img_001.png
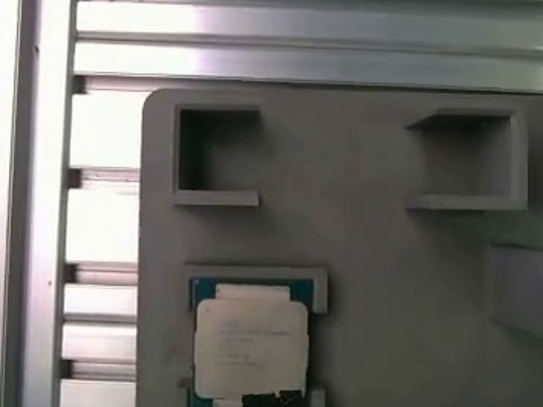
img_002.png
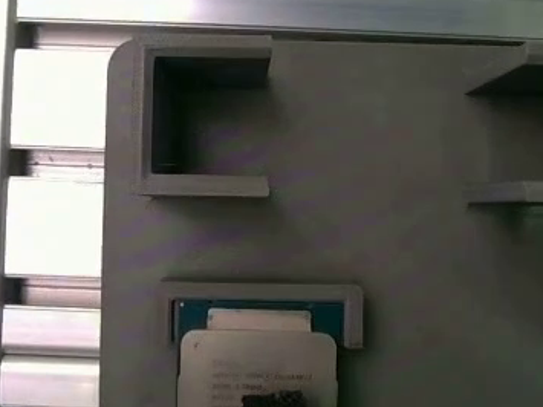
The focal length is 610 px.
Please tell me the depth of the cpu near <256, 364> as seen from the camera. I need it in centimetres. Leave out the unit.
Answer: 16.6
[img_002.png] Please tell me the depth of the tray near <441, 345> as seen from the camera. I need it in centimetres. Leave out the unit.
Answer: 18.5
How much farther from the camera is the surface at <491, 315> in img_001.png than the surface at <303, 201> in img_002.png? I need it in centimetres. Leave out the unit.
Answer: 7.1
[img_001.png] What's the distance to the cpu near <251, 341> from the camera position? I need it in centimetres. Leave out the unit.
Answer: 23.4
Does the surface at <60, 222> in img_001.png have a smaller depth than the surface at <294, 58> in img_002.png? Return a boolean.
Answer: false
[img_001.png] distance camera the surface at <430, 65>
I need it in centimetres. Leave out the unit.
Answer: 26.0
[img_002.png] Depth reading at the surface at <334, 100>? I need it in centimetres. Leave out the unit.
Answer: 18.3
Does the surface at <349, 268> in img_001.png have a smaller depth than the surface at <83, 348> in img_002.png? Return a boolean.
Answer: false
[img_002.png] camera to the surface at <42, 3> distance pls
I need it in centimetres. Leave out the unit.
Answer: 18.5
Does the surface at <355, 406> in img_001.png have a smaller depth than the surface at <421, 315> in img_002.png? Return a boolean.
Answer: false
